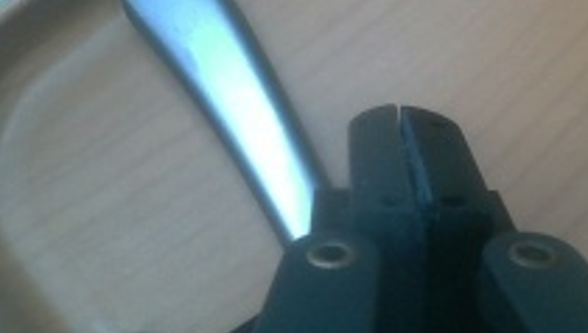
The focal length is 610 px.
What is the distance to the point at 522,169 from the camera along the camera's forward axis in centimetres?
11.2

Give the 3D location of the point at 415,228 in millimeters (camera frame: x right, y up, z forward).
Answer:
(15, -8, 76)

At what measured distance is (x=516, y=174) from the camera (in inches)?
4.42

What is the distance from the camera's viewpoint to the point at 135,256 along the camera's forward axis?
11.4cm

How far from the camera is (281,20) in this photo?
119 mm

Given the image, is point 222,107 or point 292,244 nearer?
point 292,244

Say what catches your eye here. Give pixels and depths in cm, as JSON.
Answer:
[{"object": "metal utensil handle", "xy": [214, 79], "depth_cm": 10.8}]

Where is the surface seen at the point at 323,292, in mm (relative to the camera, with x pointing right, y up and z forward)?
(3, -13, 65)

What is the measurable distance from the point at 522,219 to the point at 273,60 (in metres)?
0.06

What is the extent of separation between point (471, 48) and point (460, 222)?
0.172ft

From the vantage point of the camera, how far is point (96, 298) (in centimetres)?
11.3

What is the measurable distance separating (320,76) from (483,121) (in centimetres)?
3.2

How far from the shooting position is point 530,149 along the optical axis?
113mm

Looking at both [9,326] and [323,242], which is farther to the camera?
[9,326]

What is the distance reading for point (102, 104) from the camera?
0.389ft

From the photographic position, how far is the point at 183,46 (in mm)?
111

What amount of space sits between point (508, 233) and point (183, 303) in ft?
0.20
